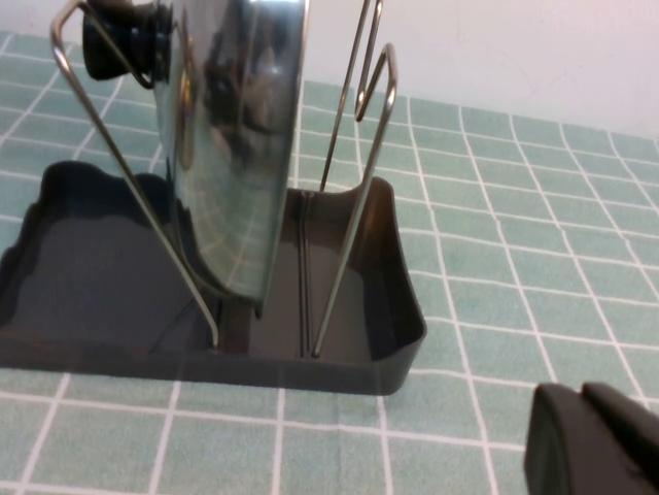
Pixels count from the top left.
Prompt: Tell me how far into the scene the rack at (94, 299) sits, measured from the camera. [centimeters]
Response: Roughly 33.4 cm from the viewpoint.

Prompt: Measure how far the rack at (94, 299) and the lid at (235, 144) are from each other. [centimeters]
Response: About 17.9 cm, straight-line.

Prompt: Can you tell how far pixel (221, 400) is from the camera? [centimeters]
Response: 30.5 cm or so.

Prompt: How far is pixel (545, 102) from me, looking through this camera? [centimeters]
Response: Its depth is about 62.6 cm.

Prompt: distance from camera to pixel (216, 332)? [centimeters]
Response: Roughly 30.0 cm.

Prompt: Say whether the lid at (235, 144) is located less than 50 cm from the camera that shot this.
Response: yes

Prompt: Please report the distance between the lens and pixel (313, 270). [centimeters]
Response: It's about 38.7 cm away.

